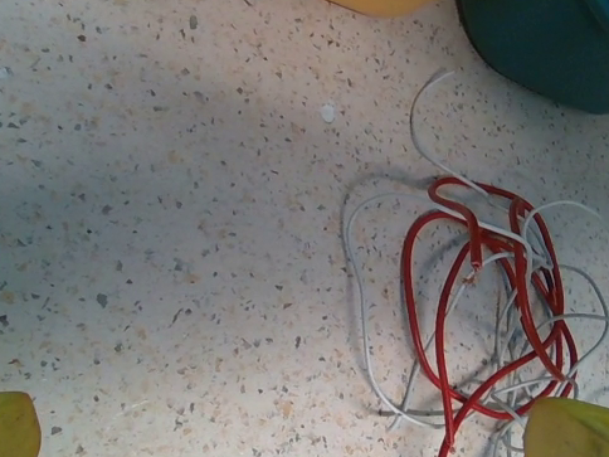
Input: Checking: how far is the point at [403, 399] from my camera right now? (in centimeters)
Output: 20.7 centimeters.
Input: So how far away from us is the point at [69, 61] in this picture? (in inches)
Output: 6.1 inches.
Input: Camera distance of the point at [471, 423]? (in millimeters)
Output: 226 millimeters.
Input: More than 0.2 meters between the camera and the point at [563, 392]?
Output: Yes.
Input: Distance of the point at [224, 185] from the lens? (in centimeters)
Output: 17.7 centimeters.
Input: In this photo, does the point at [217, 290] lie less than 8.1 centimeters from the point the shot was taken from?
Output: No.
